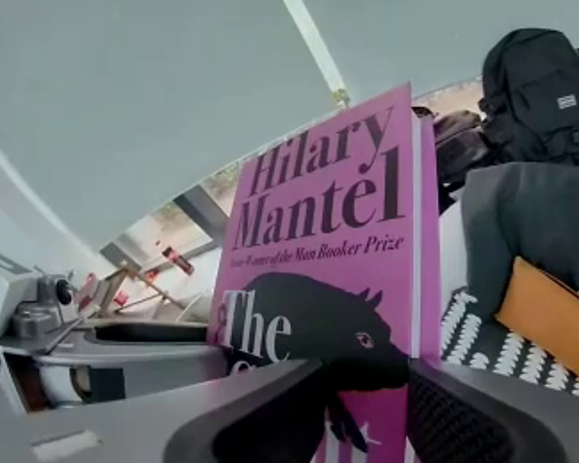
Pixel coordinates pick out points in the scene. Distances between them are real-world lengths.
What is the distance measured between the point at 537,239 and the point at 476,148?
331 mm

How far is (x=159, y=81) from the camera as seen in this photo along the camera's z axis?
835mm

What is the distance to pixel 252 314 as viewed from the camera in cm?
15.6

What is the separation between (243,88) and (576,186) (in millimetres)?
950

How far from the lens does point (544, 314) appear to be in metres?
0.399

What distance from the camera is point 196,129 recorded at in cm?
93.5

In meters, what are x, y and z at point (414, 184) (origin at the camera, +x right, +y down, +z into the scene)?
(0.054, -0.021, 0.109)

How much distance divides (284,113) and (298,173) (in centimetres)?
76.4

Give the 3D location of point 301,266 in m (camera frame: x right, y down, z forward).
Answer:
(0.006, 0.018, 0.137)

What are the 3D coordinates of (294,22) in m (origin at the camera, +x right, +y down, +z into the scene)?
(-0.015, -0.578, 0.648)

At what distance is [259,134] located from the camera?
90.3 cm

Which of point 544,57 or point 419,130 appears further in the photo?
point 544,57

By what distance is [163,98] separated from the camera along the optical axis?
878 millimetres

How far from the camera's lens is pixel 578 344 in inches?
12.86

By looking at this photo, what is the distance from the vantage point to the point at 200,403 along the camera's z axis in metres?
0.072

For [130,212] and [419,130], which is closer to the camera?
[419,130]

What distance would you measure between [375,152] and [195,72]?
0.889 metres

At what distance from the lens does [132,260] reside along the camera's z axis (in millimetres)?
1841

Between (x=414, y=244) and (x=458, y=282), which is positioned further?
(x=458, y=282)

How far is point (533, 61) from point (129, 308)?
2.116m

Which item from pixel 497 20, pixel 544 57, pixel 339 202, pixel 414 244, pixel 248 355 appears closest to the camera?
pixel 414 244

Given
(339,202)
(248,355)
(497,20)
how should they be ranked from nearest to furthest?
(339,202) < (248,355) < (497,20)

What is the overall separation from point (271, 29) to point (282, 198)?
0.753m
